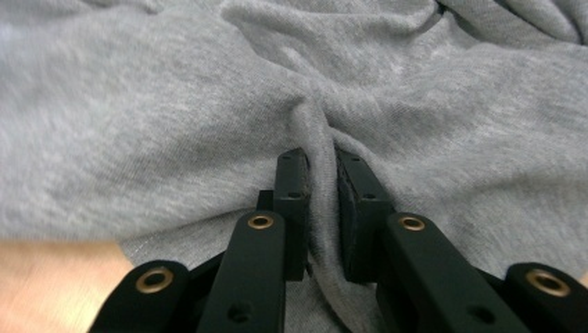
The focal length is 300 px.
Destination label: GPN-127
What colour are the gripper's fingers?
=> Mostly black
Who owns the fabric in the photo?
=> The photo can't show who owns the fabric.
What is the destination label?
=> The destination label is GPN-127.
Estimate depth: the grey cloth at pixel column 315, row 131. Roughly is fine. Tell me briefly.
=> About 10 centimeters.
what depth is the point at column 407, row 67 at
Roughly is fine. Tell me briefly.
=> About 15 centimeters from the camera.
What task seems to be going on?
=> The gripper seems to be grasping a piece of fabric, perhaps to move or fold it.
